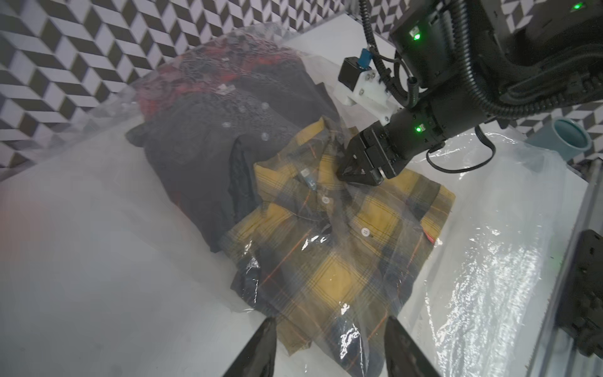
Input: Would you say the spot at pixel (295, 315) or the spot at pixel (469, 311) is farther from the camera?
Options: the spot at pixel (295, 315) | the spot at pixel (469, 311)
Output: the spot at pixel (469, 311)
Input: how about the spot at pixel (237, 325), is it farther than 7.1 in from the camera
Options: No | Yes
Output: Yes
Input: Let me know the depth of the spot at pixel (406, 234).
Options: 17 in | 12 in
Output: 12 in
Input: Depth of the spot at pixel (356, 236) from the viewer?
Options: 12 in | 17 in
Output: 12 in
